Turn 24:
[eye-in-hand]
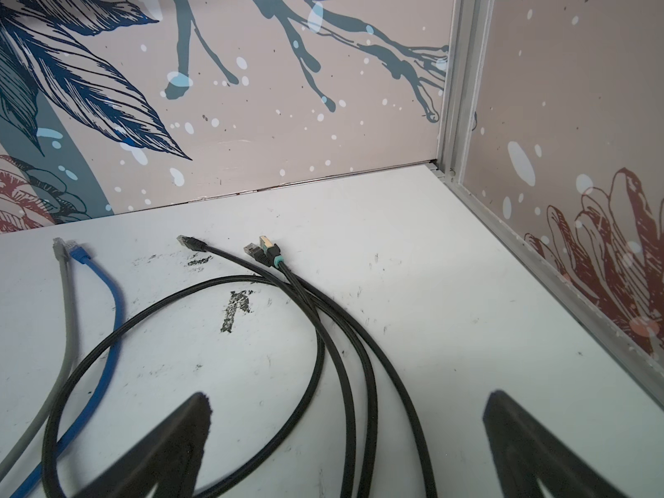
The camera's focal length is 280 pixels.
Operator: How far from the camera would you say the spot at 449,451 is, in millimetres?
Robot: 166mm
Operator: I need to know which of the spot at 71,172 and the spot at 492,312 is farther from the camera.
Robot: the spot at 71,172
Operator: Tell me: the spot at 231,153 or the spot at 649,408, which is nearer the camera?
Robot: the spot at 649,408
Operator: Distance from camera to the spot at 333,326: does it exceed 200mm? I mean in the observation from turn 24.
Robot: yes
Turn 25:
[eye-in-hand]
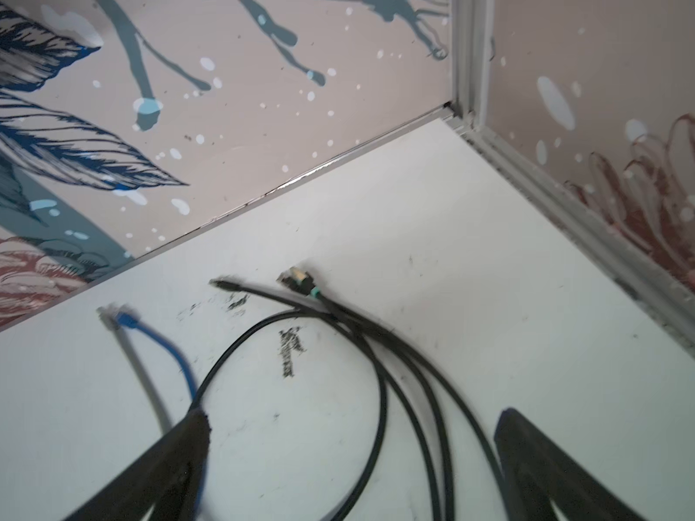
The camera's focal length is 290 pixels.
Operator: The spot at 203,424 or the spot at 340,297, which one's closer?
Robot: the spot at 203,424
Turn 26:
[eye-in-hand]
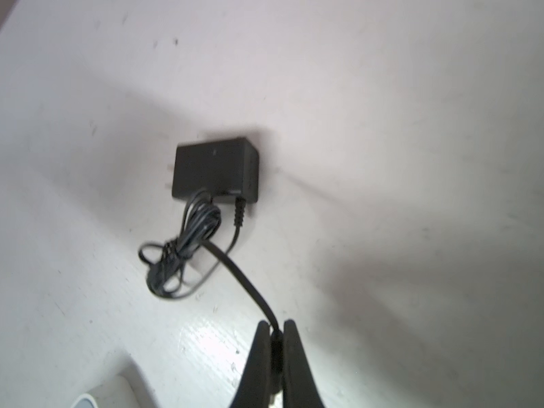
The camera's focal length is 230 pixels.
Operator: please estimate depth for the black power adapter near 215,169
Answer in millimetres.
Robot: 139mm
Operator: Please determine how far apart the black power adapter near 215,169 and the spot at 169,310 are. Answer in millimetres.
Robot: 97mm
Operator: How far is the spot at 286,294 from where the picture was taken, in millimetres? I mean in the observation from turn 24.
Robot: 265mm
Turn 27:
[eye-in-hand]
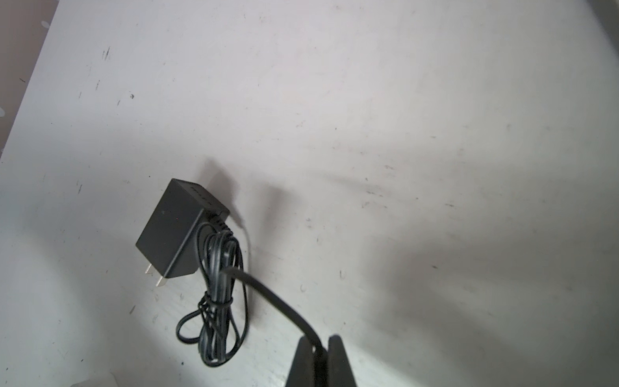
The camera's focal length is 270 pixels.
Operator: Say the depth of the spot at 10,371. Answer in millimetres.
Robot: 285mm
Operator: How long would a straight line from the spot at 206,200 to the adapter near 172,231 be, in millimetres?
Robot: 26mm
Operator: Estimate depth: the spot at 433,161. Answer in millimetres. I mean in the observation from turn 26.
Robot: 124mm
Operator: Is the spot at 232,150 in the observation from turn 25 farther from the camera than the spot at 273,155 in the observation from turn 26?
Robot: yes
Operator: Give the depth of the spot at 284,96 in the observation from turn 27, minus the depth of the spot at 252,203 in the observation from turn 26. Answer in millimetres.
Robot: 27mm
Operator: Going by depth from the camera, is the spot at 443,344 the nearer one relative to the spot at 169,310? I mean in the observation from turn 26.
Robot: yes
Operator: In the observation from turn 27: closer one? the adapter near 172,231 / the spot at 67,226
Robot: the adapter near 172,231
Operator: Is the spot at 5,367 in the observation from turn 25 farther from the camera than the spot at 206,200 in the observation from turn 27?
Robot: yes
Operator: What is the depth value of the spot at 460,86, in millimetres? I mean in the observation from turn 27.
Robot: 127mm
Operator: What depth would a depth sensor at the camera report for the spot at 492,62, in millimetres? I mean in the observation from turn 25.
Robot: 376mm
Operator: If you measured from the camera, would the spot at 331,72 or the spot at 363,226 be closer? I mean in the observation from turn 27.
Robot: the spot at 363,226
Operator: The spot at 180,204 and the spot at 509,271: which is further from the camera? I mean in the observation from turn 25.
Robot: the spot at 180,204
